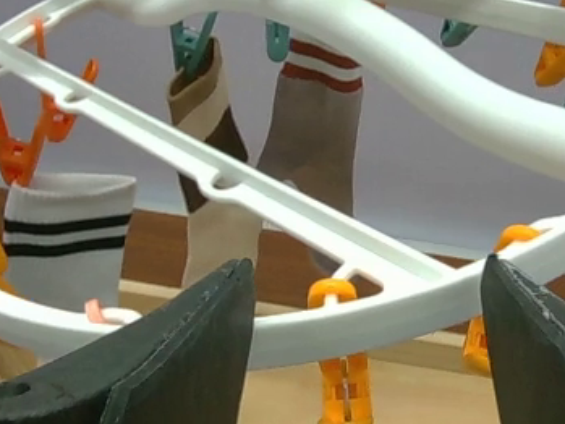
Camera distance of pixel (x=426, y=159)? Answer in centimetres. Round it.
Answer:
75 centimetres from the camera.
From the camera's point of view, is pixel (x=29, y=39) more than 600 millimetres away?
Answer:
no
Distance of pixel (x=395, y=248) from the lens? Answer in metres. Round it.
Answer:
Somewhere near 0.17 metres.
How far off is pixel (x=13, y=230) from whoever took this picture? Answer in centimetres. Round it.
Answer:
About 38 centimetres.
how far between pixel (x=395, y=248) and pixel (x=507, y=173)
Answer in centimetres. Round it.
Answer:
Somewhere around 62 centimetres.
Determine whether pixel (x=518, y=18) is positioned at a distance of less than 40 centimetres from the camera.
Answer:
yes
